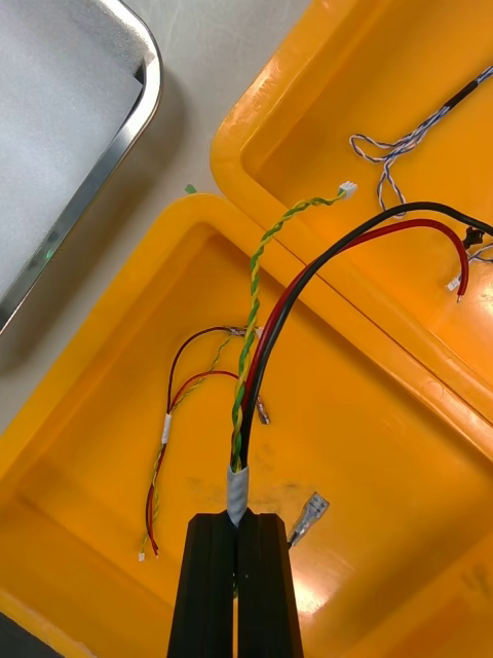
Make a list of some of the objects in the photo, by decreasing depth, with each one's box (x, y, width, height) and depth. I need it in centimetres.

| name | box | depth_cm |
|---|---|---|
| orange plastic tray | [0, 195, 493, 463] | 31.3 |
| black white twisted cable | [349, 66, 144, 144] | 24.3 |
| orange plastic tray | [212, 0, 281, 421] | 24.2 |
| silver metal tray | [0, 0, 162, 336] | 22.0 |

